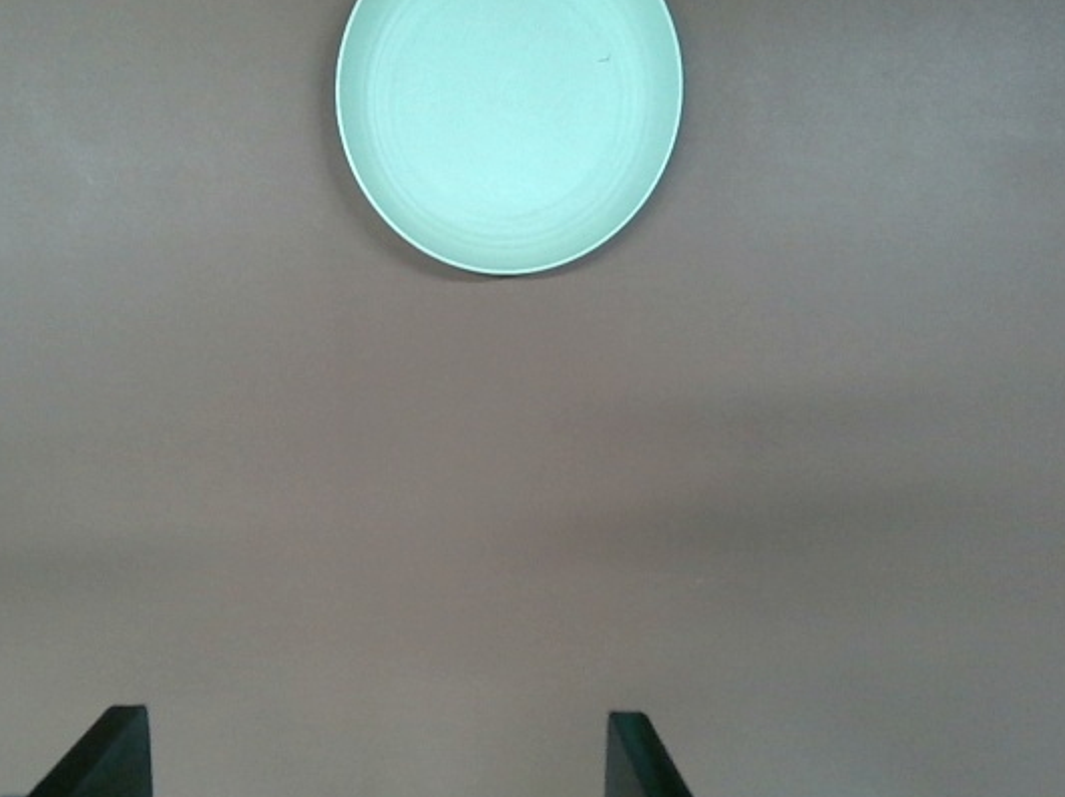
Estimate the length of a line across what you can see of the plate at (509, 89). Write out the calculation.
True span ≈ 22.7 cm
Opposite edges: (338, 117), (678, 117)
Span in the image = 678 - 338 = 340 px
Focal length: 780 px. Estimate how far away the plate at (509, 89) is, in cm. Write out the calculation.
Distance from the camera = focal length × true span / span in the image = 780 × 22.7 / 340 = 52.1 cm
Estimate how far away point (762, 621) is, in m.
0.628
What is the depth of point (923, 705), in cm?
64.9
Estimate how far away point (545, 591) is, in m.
0.619
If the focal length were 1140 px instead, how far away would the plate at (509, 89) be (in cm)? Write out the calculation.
Distance from the camera = focal length × true span / span in the image = 1140 × 22.7 / 340 = 76.1 cm
